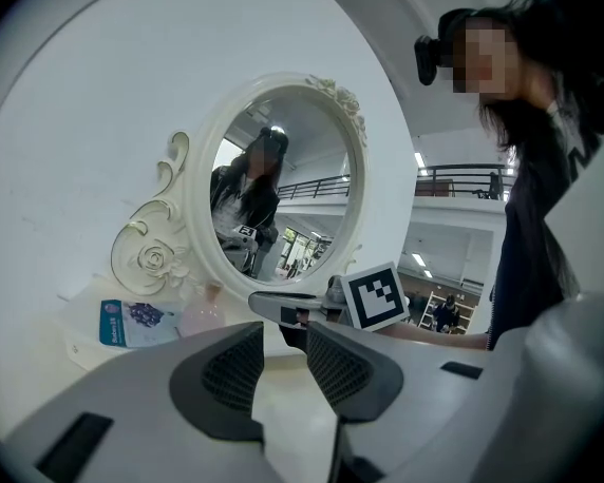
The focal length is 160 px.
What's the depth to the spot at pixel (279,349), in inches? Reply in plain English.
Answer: The depth of the spot at pixel (279,349) is 11.5 in.
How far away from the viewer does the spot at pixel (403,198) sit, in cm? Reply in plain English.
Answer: The spot at pixel (403,198) is at a depth of 86.9 cm.
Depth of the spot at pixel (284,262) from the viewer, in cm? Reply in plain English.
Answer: From the viewpoint of this photo, the spot at pixel (284,262) is 43.9 cm away.
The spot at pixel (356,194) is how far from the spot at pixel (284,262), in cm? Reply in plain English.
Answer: The straight-line distance between the spot at pixel (284,262) and the spot at pixel (356,194) is 35.0 cm.
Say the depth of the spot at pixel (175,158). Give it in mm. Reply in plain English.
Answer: The spot at pixel (175,158) has a depth from the camera of 210 mm.
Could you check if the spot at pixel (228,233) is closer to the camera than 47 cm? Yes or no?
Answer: Yes.
